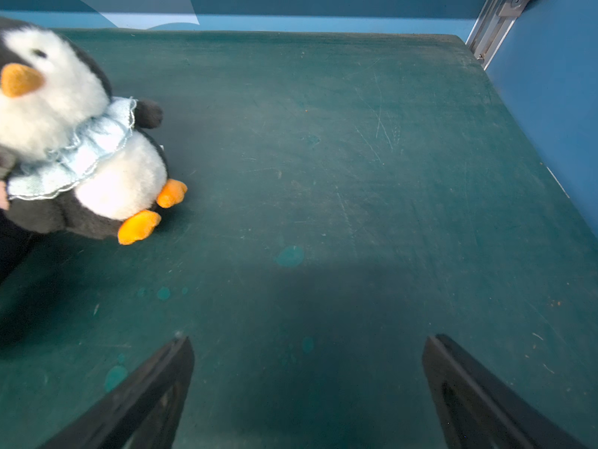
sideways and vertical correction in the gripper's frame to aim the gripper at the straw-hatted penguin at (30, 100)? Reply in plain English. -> Aligning the claw with the straw-hatted penguin at (30, 100) in the gripper's own frame takes 13.0 centimetres left and 8.0 centimetres up.
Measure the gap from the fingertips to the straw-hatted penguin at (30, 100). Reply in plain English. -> Measured from the fingertips, the straw-hatted penguin at (30, 100) is 16.6 centimetres away.
